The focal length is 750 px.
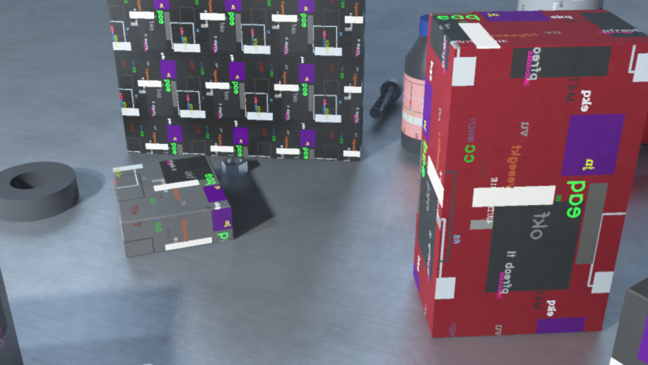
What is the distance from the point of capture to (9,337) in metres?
0.394

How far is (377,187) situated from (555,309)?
213 millimetres

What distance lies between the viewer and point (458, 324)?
0.441 metres

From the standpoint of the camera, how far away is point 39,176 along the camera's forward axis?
23.87 inches

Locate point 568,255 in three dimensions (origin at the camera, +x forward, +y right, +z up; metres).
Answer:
(0.423, 0.138, -0.041)

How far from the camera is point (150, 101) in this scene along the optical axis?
25.73 inches

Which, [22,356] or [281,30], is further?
[281,30]

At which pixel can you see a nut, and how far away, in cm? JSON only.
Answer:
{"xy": [234, 166], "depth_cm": 63.2}

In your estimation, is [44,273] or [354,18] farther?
[354,18]

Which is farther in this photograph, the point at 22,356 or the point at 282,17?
the point at 282,17

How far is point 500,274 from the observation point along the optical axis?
1.398ft

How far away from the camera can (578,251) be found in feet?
1.385

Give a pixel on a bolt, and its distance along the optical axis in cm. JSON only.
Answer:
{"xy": [388, 95], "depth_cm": 76.3}

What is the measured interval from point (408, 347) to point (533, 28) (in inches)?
7.60

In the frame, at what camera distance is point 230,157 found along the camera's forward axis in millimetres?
646

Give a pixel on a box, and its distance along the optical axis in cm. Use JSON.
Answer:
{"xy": [526, 168], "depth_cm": 39.6}

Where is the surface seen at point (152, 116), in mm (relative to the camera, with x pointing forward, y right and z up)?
(660, -152, 59)

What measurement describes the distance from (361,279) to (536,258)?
0.410 ft

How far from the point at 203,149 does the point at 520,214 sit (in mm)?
342

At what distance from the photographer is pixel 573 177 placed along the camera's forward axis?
1.313 feet
